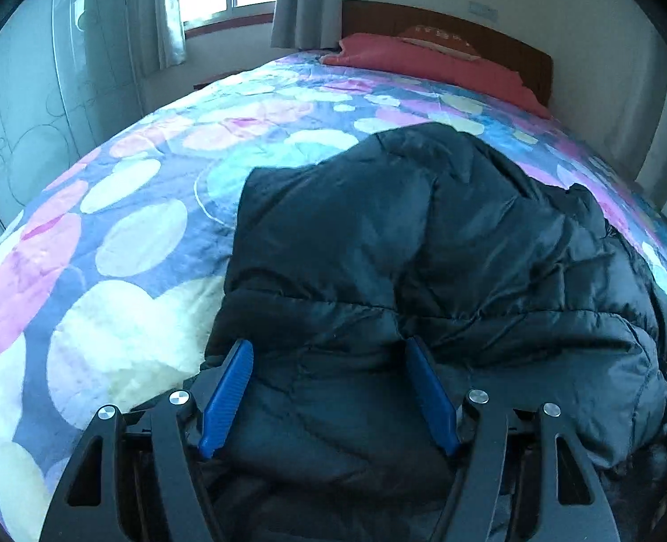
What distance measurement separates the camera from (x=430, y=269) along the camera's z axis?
0.12 meters

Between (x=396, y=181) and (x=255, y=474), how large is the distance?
150mm

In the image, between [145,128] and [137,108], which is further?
[137,108]

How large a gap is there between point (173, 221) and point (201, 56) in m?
1.88

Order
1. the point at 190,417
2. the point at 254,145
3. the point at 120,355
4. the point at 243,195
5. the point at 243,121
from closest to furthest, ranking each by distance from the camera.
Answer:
the point at 190,417 < the point at 120,355 < the point at 243,195 < the point at 254,145 < the point at 243,121

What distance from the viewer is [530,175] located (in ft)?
0.93

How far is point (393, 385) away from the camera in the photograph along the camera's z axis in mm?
100

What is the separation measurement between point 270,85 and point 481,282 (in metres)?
0.63

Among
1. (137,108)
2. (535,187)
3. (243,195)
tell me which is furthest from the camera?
(137,108)

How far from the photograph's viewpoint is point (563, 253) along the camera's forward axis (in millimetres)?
110

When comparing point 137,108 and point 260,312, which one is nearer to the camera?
point 260,312

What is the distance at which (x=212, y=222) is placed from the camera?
172 millimetres

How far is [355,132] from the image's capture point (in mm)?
300

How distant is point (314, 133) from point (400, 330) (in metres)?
0.26

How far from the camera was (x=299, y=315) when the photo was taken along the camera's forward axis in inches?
4.22

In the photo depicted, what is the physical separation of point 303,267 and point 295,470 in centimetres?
8.1

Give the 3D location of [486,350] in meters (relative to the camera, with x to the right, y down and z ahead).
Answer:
(0.065, 0.033, 0.099)

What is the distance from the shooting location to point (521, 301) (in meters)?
0.10

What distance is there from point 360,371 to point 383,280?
0.04 meters

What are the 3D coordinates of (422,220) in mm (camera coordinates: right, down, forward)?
(43, -25, 126)

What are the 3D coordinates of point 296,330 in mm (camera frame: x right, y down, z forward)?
(-14, 24, 107)

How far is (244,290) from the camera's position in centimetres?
11.4
